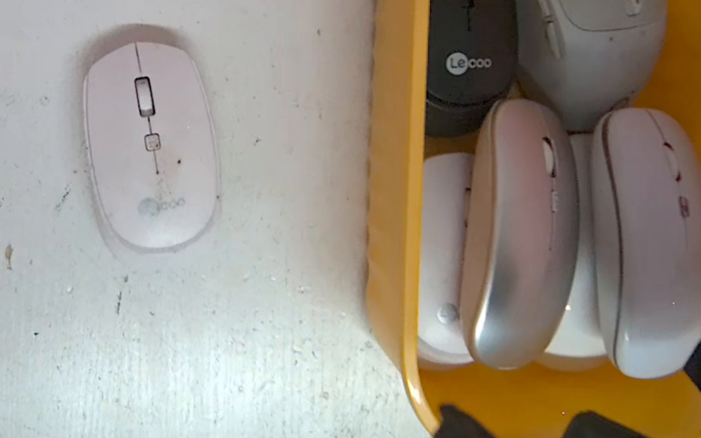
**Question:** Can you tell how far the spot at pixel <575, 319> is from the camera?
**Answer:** roughly 0.339 m

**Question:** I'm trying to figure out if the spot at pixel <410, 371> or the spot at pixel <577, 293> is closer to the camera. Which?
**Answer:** the spot at pixel <410, 371>

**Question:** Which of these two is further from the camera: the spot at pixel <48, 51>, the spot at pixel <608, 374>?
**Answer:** the spot at pixel <608, 374>

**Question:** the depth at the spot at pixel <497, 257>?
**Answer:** roughly 0.291 m

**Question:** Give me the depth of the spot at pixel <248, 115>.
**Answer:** roughly 0.292 m

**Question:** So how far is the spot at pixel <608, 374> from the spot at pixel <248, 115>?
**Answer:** roughly 0.207 m

